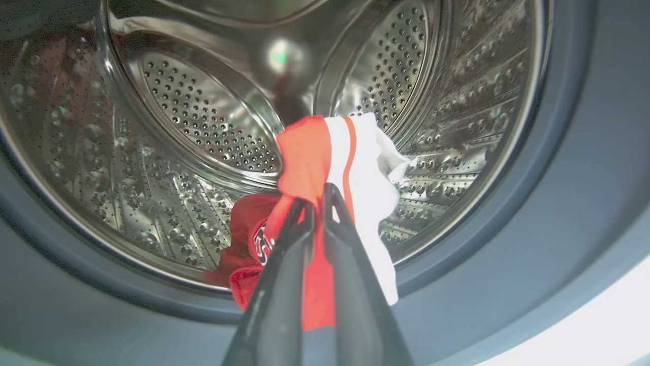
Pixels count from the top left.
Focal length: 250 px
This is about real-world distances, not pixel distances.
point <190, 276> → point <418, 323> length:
19.8 centimeters
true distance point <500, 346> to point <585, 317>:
5.6 centimeters
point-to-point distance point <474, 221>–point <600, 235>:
8.7 centimeters
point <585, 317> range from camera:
14.5 centimeters
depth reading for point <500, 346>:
14.8 centimeters
